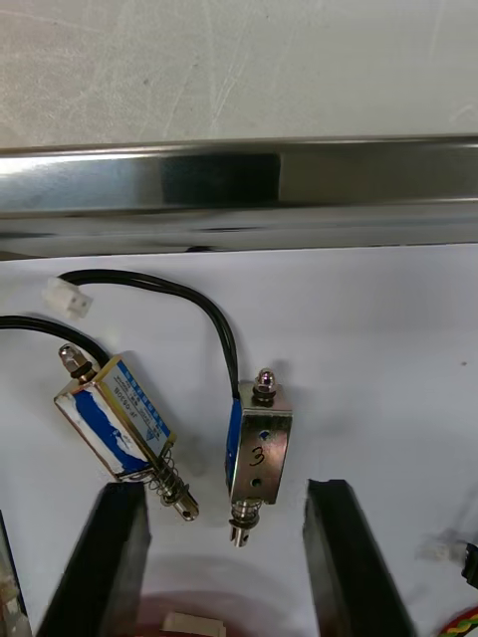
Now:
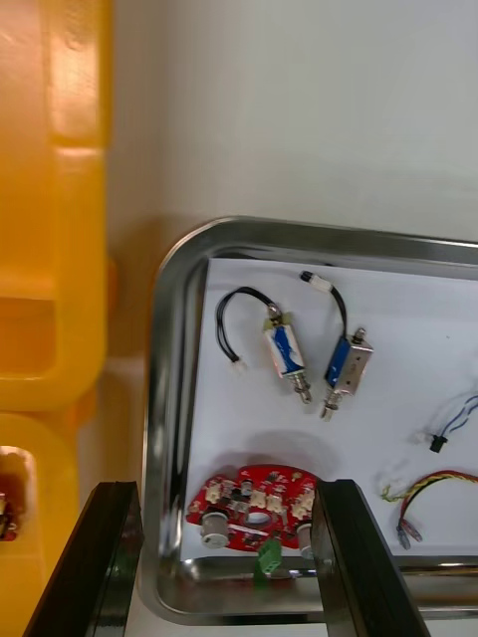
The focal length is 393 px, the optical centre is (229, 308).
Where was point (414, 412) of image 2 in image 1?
[421, 507]
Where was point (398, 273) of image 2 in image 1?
[331, 250]
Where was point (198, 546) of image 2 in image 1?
out of view
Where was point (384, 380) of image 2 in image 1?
[348, 458]
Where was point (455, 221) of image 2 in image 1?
[435, 124]
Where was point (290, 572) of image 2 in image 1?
out of view
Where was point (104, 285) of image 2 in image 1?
out of view
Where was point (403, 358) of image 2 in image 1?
[378, 415]
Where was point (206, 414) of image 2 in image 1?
[30, 542]
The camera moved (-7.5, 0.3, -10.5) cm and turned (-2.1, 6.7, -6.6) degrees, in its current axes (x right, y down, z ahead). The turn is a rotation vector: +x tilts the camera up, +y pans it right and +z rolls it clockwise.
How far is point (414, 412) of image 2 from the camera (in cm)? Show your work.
In image 1: (421, 507)
Lens distortion: small
With the camera's turn undone = (421, 507) rotated by (2.1, -6.7, 6.6) degrees = (343, 498)
Shift in y = 498 - 412 = 86 px
Pixels from centre = 498 - 308 = 190 px
Depth = (focal length * move down - pixels from centre * move ahead) / shift = (393 * 0.3 - 190 * (-10.5)) / 86 = (117.9 - (-1995)) / 86 = 2112.9 / 86 = 24.6 cm
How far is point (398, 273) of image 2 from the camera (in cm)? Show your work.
In image 1: (331, 250)
Lens distortion: small
With the camera's turn undone = (331, 250) rotated by (2.1, -6.7, 6.6) degrees = (290, 246)
Shift in x = 290 - 398 = -108 px
Pixels from centre = 290 - 229 = 61 px
Depth = (focal length * move right - pixels from centre * move ahead) / shift = (393 * (-7.5) - 61 * (-10.5)) / (-108) = (-2947.5 - (-640.5)) / (-108) = -2307 / (-108) = 21.4 cm
